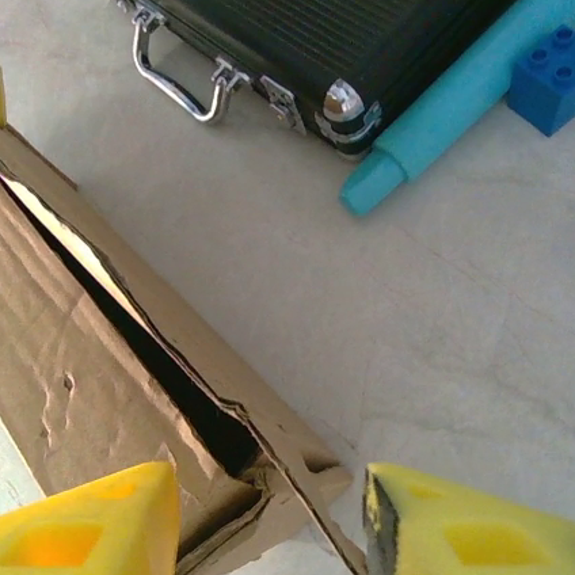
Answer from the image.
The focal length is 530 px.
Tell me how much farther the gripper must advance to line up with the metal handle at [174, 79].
~357 millimetres

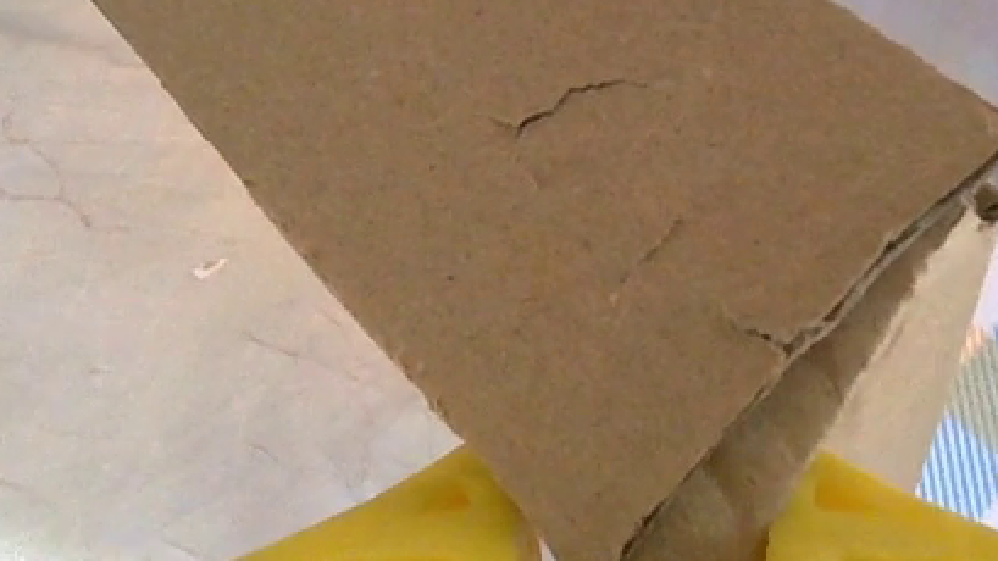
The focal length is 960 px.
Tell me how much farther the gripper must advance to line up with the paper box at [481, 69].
~19 millimetres

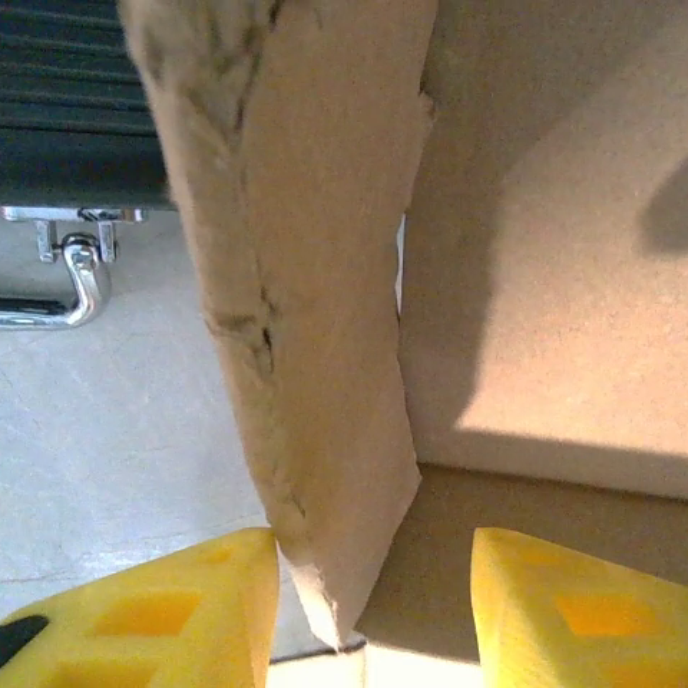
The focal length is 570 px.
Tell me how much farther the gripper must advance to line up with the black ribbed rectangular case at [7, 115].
~51 millimetres

